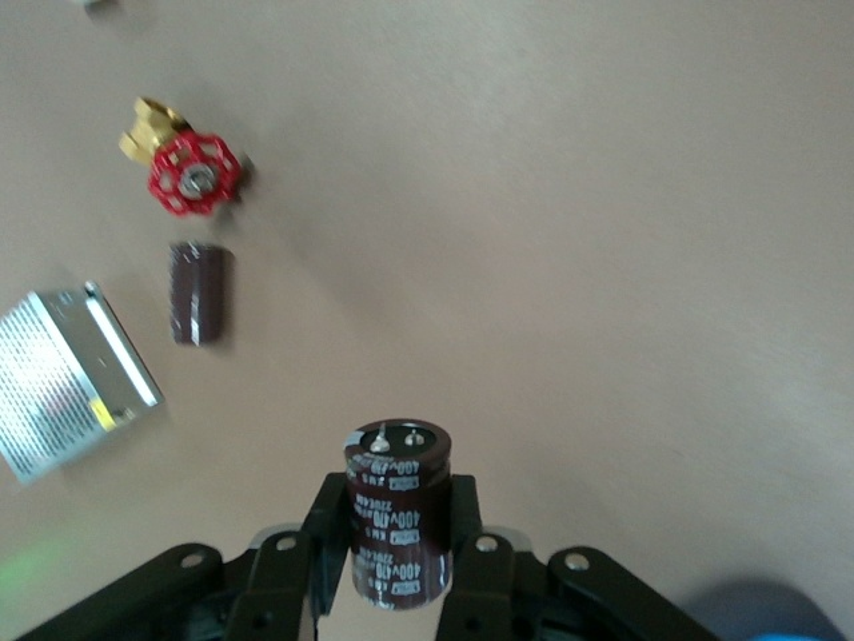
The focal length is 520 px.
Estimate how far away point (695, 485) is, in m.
0.279
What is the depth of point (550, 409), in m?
0.293
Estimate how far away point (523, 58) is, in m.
0.264
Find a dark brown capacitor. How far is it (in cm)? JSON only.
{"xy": [196, 270], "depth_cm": 31.5}
